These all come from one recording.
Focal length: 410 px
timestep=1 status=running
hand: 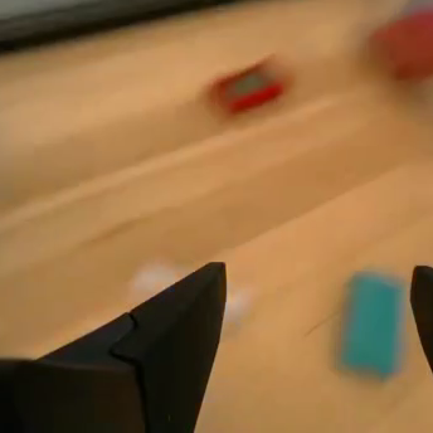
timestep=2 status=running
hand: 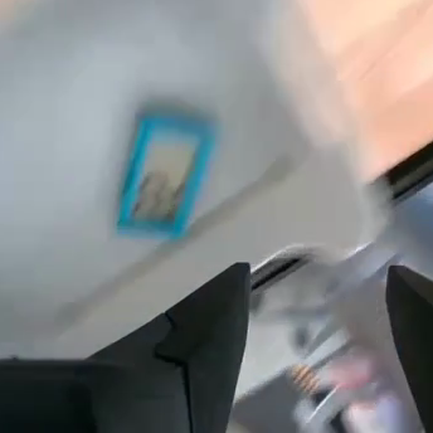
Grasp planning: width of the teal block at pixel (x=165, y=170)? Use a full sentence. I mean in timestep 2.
The teal block at pixel (x=165, y=170) has a width of 4 cm.
